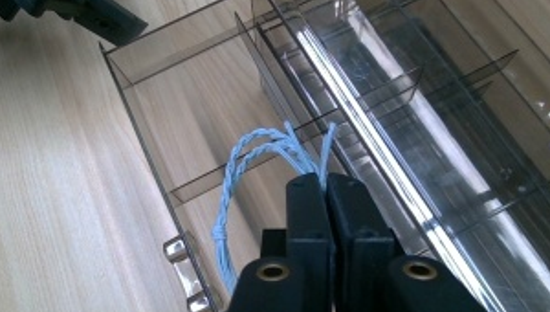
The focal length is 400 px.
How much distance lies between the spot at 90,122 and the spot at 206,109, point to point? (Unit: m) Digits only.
0.082

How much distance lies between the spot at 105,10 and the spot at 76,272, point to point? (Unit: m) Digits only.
0.161

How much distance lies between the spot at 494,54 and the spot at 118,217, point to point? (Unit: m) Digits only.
0.258

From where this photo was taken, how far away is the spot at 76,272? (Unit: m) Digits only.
0.245

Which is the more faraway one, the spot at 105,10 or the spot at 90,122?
spot at 90,122

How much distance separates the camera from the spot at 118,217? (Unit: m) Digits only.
0.258

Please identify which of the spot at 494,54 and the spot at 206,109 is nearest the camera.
spot at 494,54

